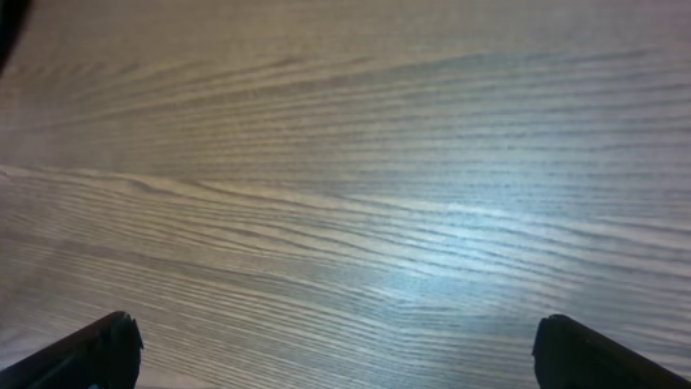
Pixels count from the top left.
Q1. Who is nearer to the camera, the point at [689, 86] or the point at [54, 265]? Format: JSON
A1. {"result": "point at [689, 86]"}

Q2. What's the distance from my viewpoint to the point at [664, 210] in metres? Roughly is fine. Format: JSON
A2. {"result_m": 0.27}

Q3. The point at [674, 320] further away than the point at [385, 146]? Format: JSON
A3. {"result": false}

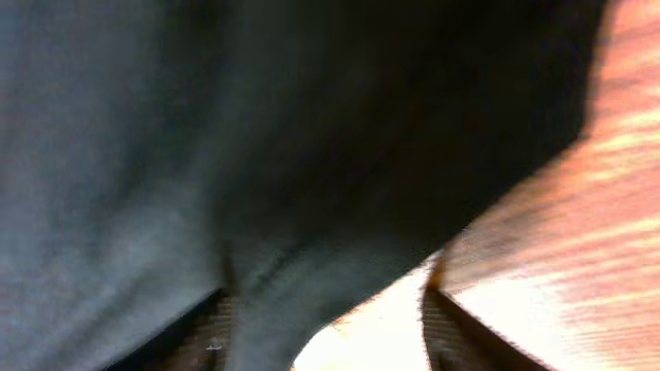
Q4. Who is nearer to the camera, the point at [495, 199] or the point at [69, 274]? Format: JSON
A4. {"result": "point at [495, 199]"}

Q5. What's the distance from my viewpoint to the point at [633, 231] in metres? Roughly is fine. Format: JSON
A5. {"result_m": 0.07}

Q6. The point at [84, 143] further away than the point at [42, 319]? Format: JSON
A6. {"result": false}

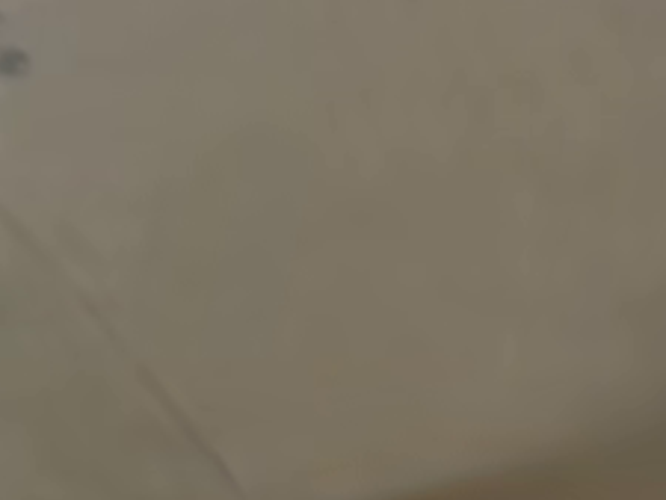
Q7. Who is nearer to the camera, the point at [626, 267] or the point at [235, 10]? Format: JSON
A7. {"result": "point at [235, 10]"}

Q8. What's the distance from my viewpoint to the point at [543, 338] in metres? Roughly is fine. Format: JSON
A8. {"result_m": 0.48}

Q9. The point at [371, 7] further away than the point at [617, 323]? Format: JSON
A9. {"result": false}

